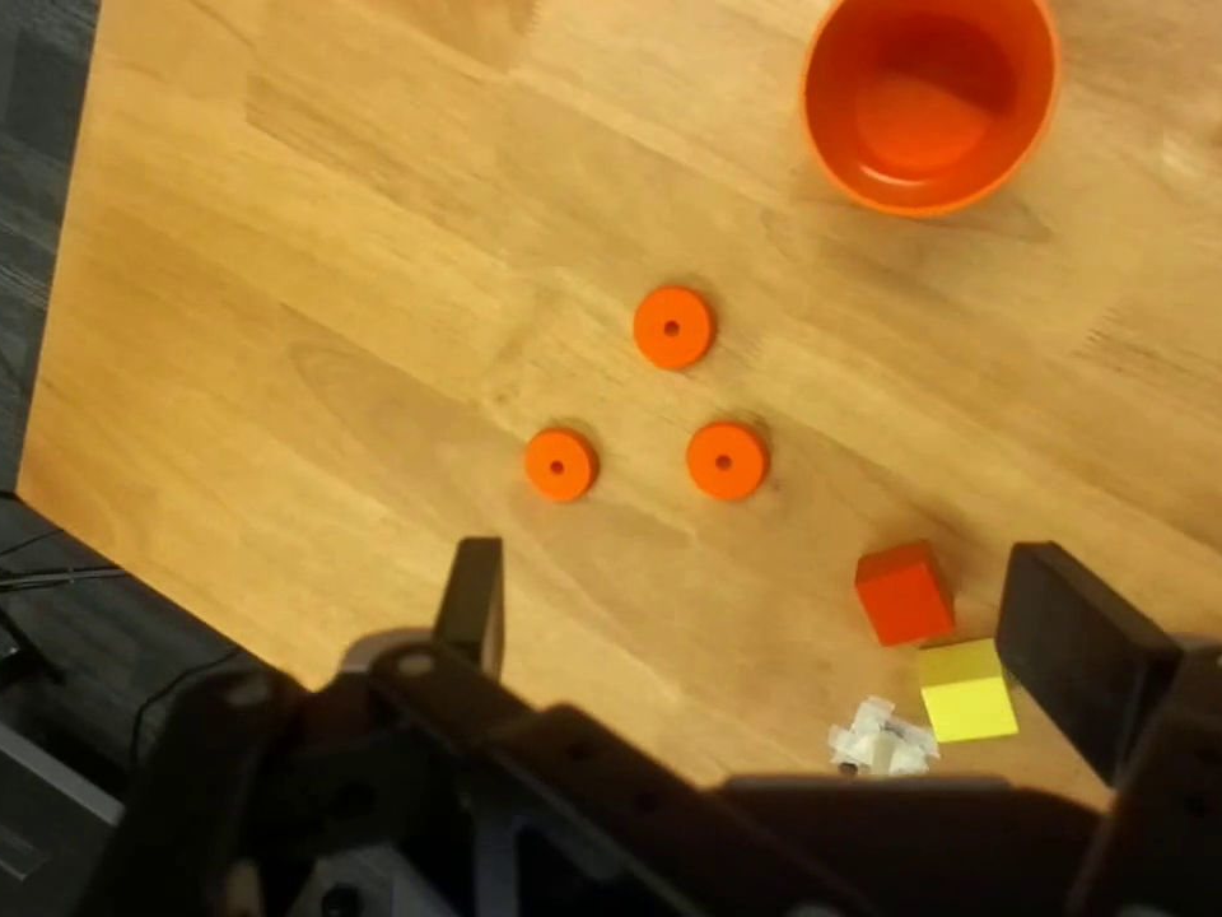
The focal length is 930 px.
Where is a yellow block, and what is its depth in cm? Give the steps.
Location: (965, 704)
Edge pixels: (958, 644), (974, 737)
Size in the image = sqrt((974 - 958)^2 + (737 - 644)^2) = 94 px
Real size ≈ 4.0 cm
Distance from the camera = focal length * real size / size in the image = 930 * 4.0 / 94 = 39.6 cm
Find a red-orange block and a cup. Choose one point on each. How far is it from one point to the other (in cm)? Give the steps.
Red-orange block: at (898, 587), depth ≈ 39.9 cm
Cup: at (932, 71), depth ≈ 35.3 cm
Difference across the image ≈ 20.1 cm
Depth difference = 39.9 - 35.3 = 4.6 cm
Total distance = sqrt(difference across the image^2 + depth difference^2) = sqrt(20.1^2 + 4.6^2) = 20.6 cm
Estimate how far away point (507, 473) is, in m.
0.482
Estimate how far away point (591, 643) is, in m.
0.494
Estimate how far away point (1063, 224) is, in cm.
36.4
